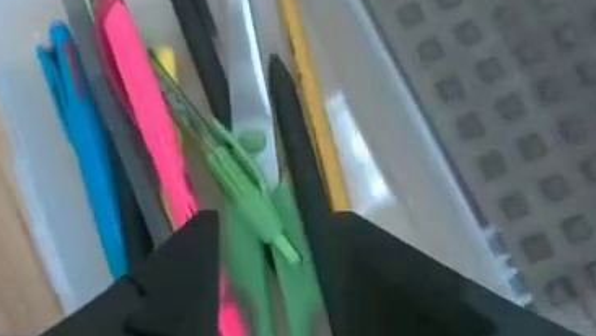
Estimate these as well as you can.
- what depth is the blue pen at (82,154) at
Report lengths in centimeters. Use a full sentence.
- Seen from the camera, the blue pen at (82,154) lies at a depth of 19.3 cm.
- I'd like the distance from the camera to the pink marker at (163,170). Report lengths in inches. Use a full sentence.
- The pink marker at (163,170) lies at roughly 7.0 in from the camera.
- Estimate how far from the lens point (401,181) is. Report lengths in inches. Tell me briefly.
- The camera is separated from point (401,181) by 8.5 in.
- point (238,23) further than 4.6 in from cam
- Yes.
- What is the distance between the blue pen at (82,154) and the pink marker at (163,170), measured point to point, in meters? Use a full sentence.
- The actual distance between the blue pen at (82,154) and the pink marker at (163,170) is close to 0.039 m.
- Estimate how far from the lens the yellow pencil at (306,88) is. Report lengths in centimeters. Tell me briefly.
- The depth of the yellow pencil at (306,88) is 20.3 cm.
